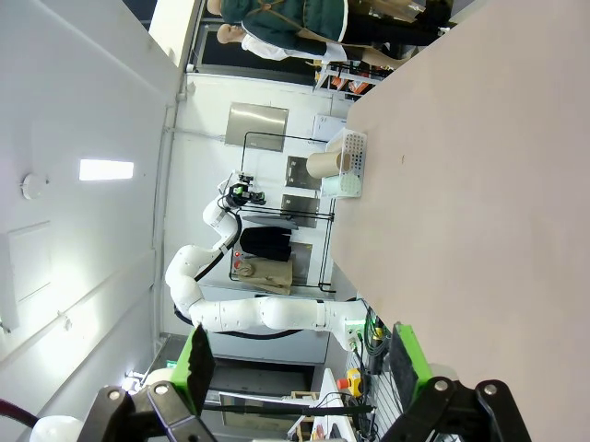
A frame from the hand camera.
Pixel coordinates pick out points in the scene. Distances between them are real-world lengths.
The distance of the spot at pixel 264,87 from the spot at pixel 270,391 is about 4.48m.
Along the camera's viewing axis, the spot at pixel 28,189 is 1.44m out.
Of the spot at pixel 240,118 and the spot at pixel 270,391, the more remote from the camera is the spot at pixel 270,391.
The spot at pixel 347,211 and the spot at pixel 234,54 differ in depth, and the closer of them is the spot at pixel 347,211.
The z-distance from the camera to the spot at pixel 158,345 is 4.50m.
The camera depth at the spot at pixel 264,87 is 3.98m.
